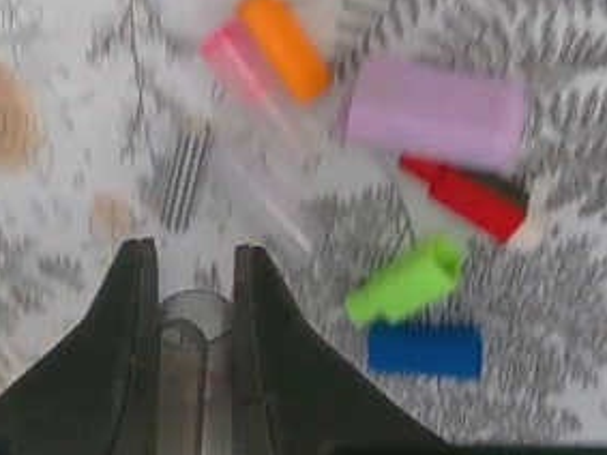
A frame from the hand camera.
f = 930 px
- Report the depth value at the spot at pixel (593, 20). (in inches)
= 8.6
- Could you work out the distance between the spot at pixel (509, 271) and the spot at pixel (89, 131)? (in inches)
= 5.1
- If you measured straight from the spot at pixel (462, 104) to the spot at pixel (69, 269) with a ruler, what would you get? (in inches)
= 6.0
